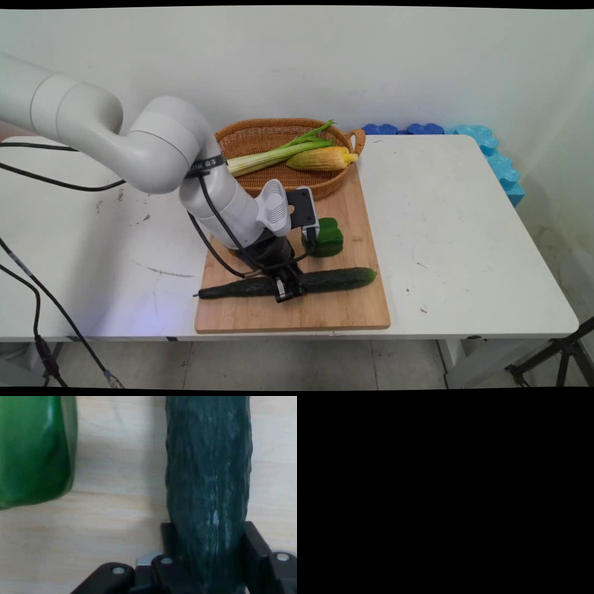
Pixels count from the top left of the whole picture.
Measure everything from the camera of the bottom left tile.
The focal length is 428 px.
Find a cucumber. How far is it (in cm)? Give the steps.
Position in the image: (207, 455)
Endpoints: (166, 471), (251, 469)
Apparent size = sqrt((251 - 166)**2 + (471 - 469)**2) = 85 px
Actual size ~ 3.6 cm
Depth = focal length * actual size / apparent size = 428 * 3.6 / 85 = 18.1 cm
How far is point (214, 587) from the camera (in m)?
0.172
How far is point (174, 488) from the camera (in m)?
0.182
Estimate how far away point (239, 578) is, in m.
0.177
